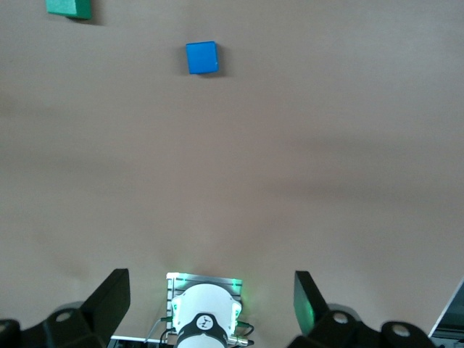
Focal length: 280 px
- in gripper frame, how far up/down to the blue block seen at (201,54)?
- Up 9.0 inches
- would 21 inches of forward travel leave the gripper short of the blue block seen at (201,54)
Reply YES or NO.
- NO
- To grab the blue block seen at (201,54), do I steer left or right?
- Left
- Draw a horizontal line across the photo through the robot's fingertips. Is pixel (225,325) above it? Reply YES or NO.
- NO
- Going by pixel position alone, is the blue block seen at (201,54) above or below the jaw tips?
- Above
